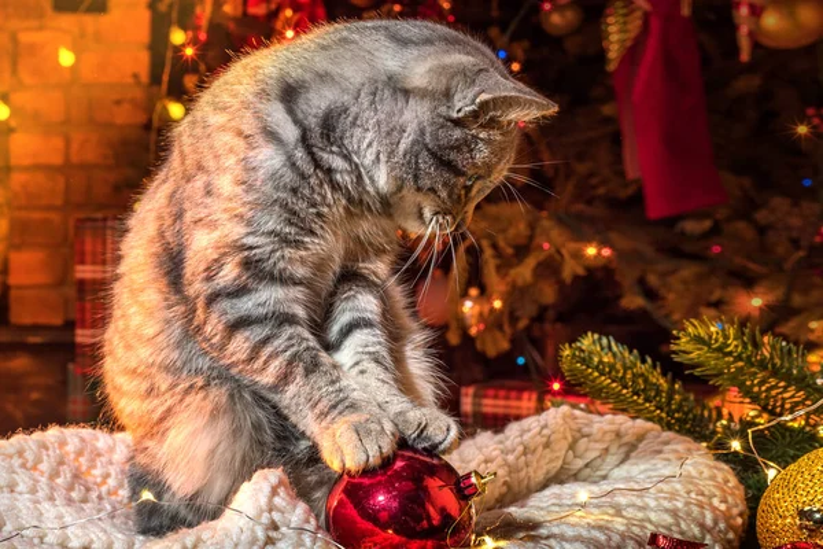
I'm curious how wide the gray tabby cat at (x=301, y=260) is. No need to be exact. 20cm
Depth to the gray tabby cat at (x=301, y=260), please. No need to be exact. 73cm
